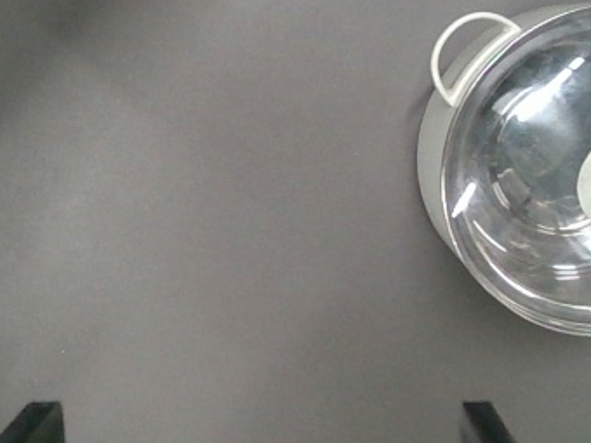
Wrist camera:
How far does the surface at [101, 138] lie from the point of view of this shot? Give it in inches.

Roughly 24.2 in from the viewpoint.

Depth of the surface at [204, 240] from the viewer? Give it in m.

Around 0.632 m.

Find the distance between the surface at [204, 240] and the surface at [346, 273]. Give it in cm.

Roughly 13.7 cm in a straight line.

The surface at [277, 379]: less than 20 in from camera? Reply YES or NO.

NO

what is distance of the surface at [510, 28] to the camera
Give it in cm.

Close to 46.6 cm.

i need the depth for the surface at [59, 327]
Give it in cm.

Its depth is about 65.9 cm.

